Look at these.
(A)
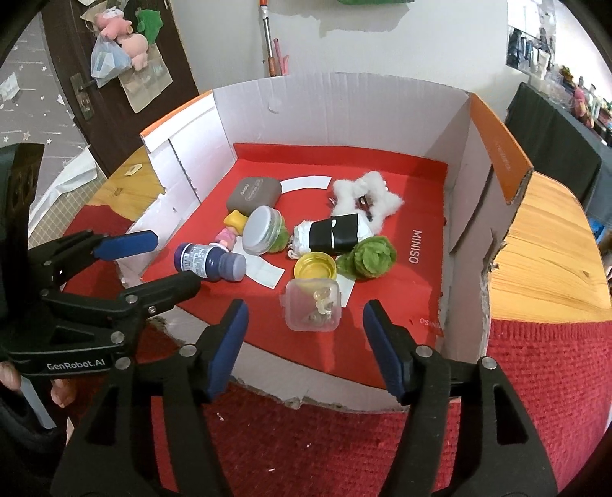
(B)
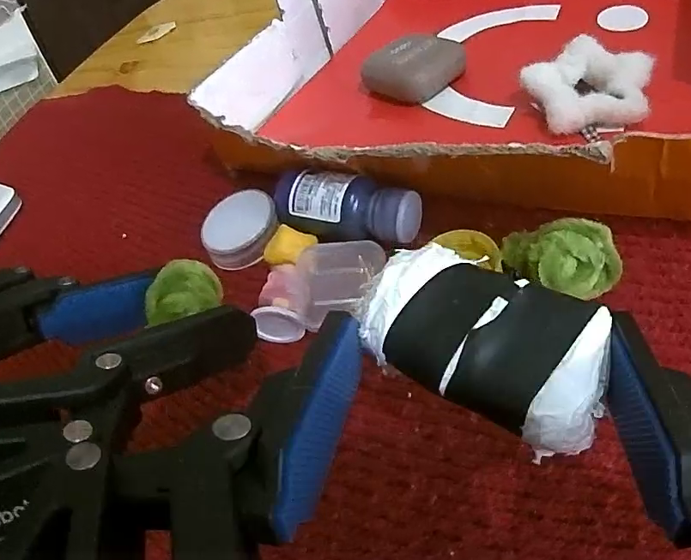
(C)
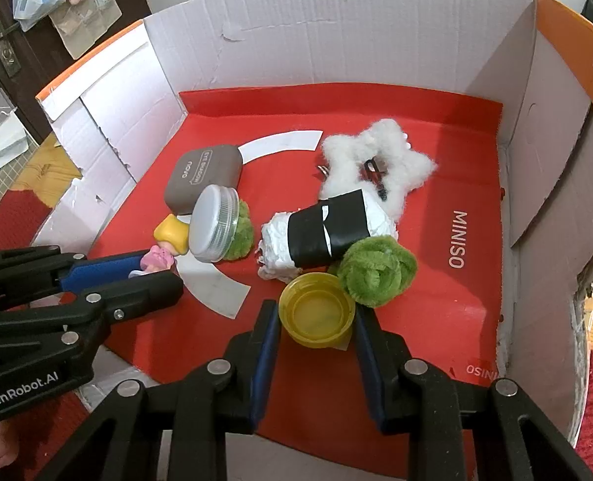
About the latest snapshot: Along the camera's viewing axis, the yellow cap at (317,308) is 12.2cm out.
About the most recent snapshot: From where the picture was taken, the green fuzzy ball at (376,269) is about 10.8cm away.
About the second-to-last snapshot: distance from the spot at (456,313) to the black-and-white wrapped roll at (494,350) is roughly 1.2cm
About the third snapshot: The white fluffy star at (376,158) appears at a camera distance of 16.1cm.
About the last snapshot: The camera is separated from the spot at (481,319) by 11.1cm.
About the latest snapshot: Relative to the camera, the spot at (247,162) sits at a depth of 20.2cm.
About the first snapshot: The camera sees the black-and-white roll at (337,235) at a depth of 17.2cm.
